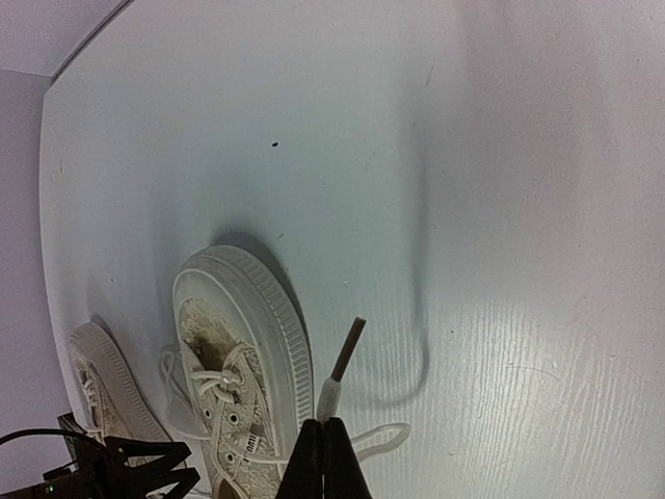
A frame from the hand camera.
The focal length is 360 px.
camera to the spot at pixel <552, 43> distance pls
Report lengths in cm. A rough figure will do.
About 15 centimetres.
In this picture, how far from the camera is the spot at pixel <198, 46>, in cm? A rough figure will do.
Estimated at 29 centimetres.
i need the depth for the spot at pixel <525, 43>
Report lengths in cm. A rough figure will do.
16 centimetres, roughly.
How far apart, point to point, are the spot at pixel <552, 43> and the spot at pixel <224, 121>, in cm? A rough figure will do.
It's about 25 centimetres.
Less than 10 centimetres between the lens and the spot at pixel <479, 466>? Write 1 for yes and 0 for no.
0
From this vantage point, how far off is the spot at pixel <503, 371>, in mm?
Estimated at 187 millimetres.
